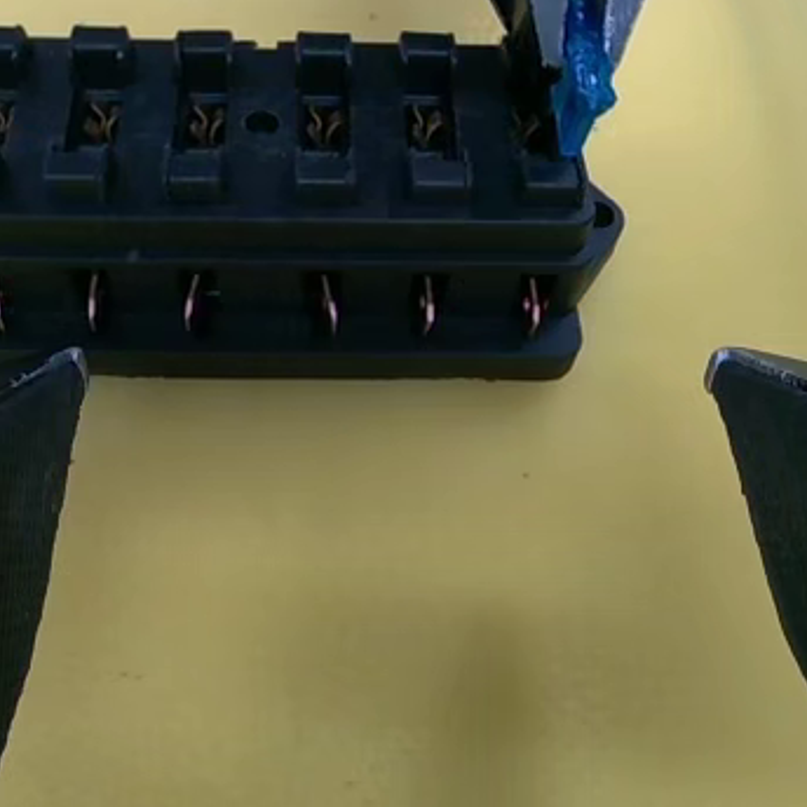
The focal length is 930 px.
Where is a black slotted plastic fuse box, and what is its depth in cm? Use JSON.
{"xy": [198, 205], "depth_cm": 12.5}
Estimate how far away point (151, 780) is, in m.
0.109
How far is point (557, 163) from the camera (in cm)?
12.5
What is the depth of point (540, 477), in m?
0.135
